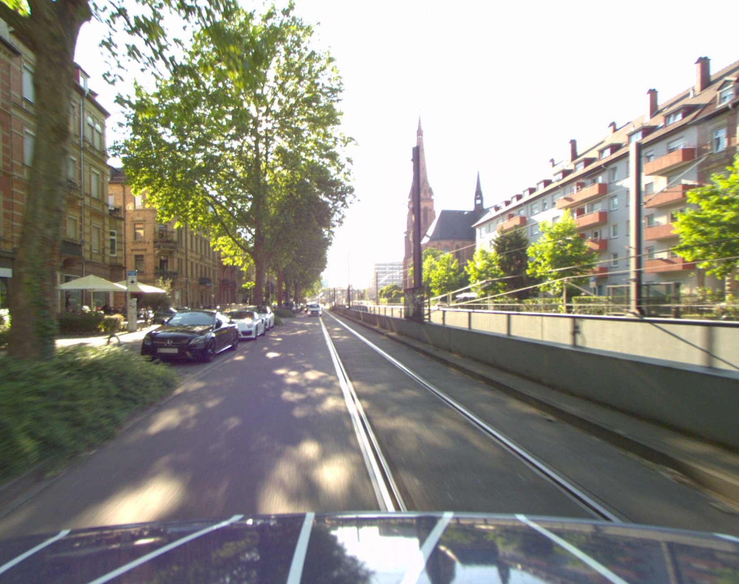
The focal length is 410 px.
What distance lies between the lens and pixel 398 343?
15.1 meters

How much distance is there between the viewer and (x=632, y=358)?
53.7 ft

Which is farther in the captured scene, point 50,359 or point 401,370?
point 401,370

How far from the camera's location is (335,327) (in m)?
25.5

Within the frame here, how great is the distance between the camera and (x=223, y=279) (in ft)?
225

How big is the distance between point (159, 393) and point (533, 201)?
2431 inches

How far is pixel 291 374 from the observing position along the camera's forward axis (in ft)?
30.0

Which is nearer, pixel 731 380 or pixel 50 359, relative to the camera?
pixel 50 359

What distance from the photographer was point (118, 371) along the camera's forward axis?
5884mm

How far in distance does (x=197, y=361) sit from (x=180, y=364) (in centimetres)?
121

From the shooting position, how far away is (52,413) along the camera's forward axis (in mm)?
4111

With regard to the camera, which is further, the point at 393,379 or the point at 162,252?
the point at 162,252

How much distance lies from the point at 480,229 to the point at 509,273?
24.6 meters

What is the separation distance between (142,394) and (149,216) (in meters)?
43.5

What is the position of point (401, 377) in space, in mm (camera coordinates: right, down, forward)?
(608, 1848, 8880)

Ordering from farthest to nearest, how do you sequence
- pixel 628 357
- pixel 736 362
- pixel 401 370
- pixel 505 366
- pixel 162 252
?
pixel 162 252, pixel 628 357, pixel 736 362, pixel 401 370, pixel 505 366

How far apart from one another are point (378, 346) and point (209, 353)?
658 cm

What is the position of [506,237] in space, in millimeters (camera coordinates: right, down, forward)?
(17075, -6979, 56566)

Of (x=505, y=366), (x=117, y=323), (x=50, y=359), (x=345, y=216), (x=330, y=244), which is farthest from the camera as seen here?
(x=330, y=244)

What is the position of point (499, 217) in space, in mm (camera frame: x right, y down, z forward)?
(20388, -12044, 71113)

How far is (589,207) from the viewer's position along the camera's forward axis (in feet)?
163

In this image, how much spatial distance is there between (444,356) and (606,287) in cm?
4179

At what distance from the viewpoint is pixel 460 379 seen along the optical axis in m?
8.72
